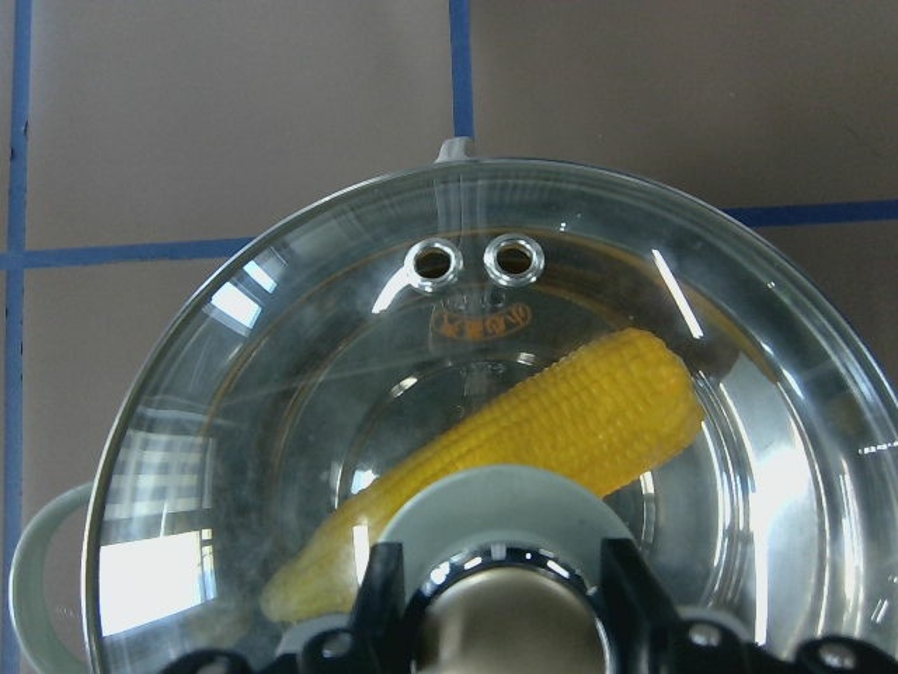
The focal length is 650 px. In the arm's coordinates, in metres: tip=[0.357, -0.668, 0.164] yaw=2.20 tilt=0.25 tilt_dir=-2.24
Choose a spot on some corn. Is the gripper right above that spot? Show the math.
Corn: at (561, 413)
Going straight down, the gripper lands at: (501, 576)
Gap right in the image ≈ 0.022 m
Gap up in the image ≈ 0.042 m
Image right, in the arm's axes = (cos(yaw), sin(yaw)) = (cos(2.20), sin(2.20)) = (-0.589, 0.808)
Image up, in the arm's axes = (-sin(yaw), cos(yaw)) = (-0.808, -0.589)
Move = gap right × image right + gap up × image up = 0.022 × (-0.589, 0.808) + 0.042 × (-0.808, -0.589) = (-0.047, -0.007) m
New position = tip + move = (0.357, -0.668) + (-0.047, -0.007) = (0.310, -0.675) m
Distance to move = √((-0.047)² + (-0.007)²) = 0.048 m
Lined up (within 0.02 m)? 0.048 ≥ 0.02, so no
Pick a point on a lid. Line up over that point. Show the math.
Lid: at (282, 365)
Going straight down, the gripper lands at: (501, 576)
Gap right in the image ≈ -0.076 m
Gap up in the image ≈ 0.060 m
Image right, in the arm's axes = (cos(yaw), sin(yaw)) = (cos(2.20), sin(2.20)) = (-0.589, 0.808)
Image up, in the arm's axes = (-sin(yaw), cos(yaw)) = (-0.808, -0.589)
Move = gap right × image right + gap up × image up = -0.076 × (-0.589, 0.808) + 0.060 × (-0.808, -0.589) = (-0.004, -0.097) m
New position = tip + move = (0.357, -0.668) + (-0.004, -0.097) = (0.353, -0.765) m
Distance to move = √((-0.004)² + (-0.097)²) = 0.097 m
Lined up before the move (within 0.02 m)? 0.097 ≥ 0.02, so no
